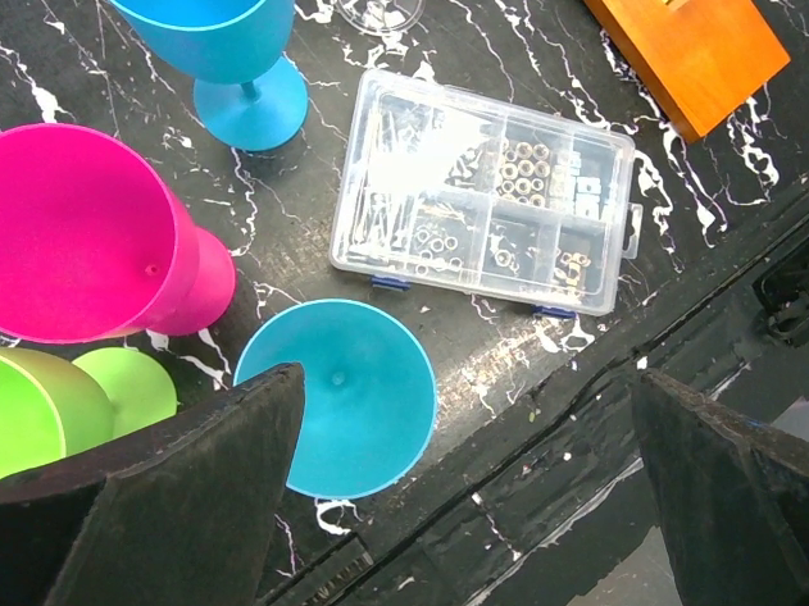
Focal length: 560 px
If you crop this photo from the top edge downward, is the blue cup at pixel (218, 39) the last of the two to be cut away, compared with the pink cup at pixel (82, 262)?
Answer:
no
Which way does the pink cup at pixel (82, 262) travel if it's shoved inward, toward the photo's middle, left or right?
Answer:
right
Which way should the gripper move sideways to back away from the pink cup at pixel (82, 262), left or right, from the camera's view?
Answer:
right
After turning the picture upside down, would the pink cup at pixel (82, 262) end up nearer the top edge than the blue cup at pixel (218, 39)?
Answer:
yes
